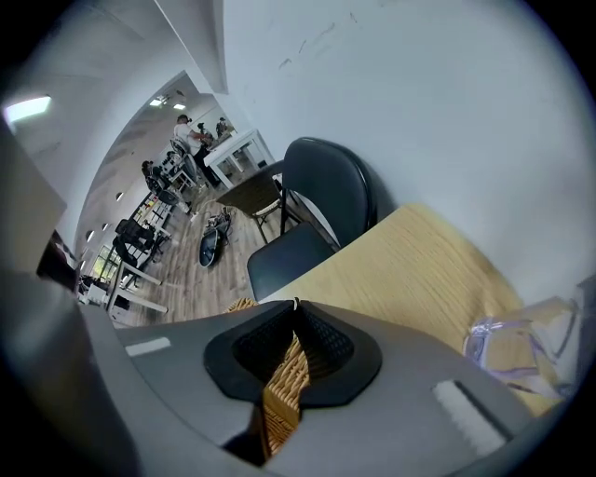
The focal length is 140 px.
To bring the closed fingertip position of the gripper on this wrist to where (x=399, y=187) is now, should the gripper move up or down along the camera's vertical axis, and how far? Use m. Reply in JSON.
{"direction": "up", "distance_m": 0.127}

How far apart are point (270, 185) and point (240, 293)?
2.955 feet

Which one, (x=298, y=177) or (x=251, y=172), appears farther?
(x=251, y=172)

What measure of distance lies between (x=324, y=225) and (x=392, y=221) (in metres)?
0.880

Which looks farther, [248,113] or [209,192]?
[209,192]

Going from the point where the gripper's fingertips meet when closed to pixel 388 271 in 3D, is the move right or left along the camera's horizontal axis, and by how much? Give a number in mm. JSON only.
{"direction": "right", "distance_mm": 109}

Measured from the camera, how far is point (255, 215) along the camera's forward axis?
2.973ft

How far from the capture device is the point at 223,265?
4.364 ft

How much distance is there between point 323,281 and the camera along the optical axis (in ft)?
0.556

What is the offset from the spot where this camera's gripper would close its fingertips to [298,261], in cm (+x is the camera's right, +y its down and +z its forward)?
(0.2, 6.4, 47.3)

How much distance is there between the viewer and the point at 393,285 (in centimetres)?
13.3

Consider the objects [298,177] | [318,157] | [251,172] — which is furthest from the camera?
[251,172]

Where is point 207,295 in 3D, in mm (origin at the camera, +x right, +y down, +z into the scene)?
(-926, 625, 1188)

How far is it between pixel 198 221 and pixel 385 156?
2.789 m

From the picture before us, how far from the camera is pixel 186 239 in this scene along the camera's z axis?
6.605 feet

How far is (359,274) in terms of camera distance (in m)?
0.156

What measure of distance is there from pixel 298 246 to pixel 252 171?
225.3cm

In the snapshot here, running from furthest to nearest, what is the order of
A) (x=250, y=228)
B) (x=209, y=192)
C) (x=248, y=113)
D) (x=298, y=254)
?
(x=209, y=192)
(x=250, y=228)
(x=248, y=113)
(x=298, y=254)

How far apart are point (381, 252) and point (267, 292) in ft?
1.677

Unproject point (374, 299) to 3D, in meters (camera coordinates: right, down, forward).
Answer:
(0.082, 0.072, 0.134)

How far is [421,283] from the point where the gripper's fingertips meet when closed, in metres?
0.140

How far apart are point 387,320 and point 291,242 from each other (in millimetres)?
545

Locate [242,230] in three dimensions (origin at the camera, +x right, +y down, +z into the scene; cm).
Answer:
(-64.6, -3.2, 152.0)

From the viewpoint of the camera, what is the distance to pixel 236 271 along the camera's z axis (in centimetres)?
122.7

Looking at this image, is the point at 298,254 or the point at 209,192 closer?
the point at 298,254

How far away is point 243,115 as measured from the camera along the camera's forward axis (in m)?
1.366

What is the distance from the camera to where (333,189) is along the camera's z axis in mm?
285
